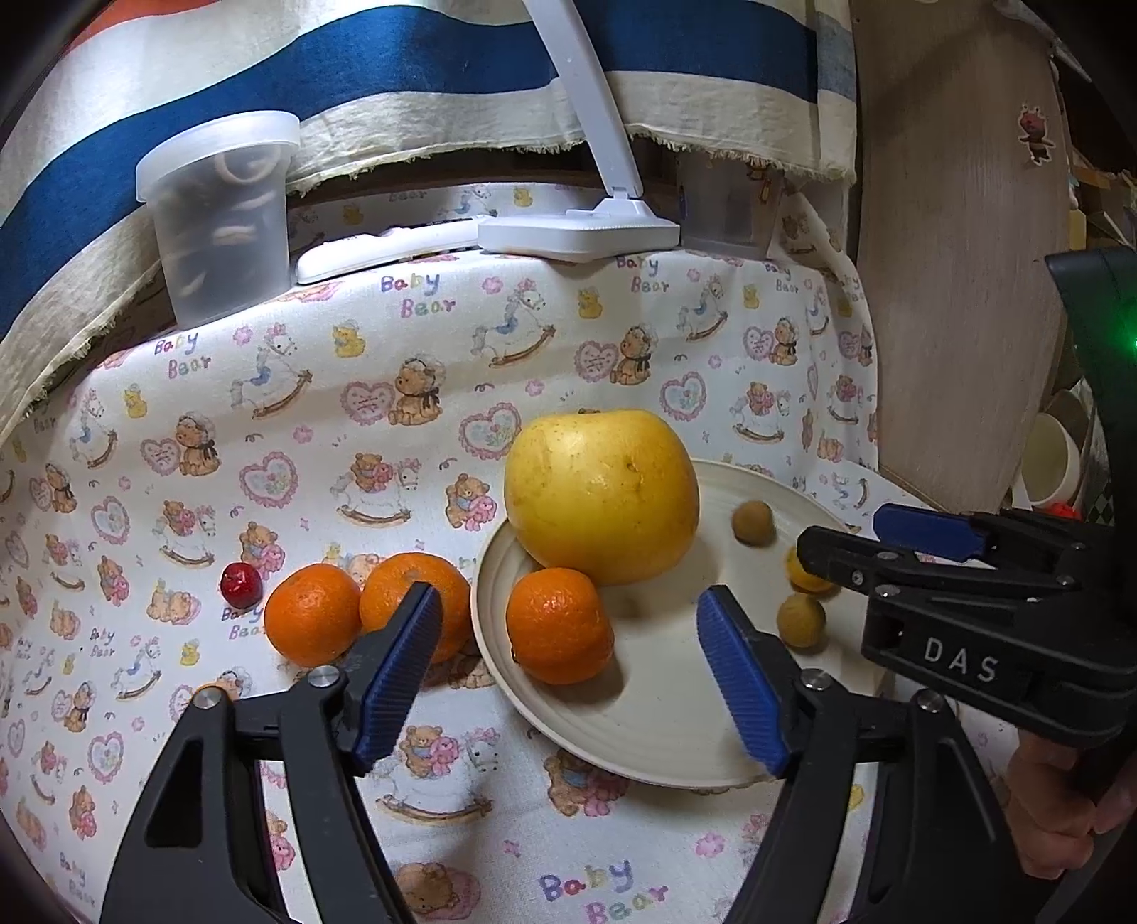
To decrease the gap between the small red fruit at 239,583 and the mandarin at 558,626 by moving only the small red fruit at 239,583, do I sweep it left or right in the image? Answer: right
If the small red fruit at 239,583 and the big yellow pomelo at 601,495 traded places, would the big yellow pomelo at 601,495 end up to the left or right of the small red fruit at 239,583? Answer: left
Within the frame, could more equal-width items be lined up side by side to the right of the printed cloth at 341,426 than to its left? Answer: yes
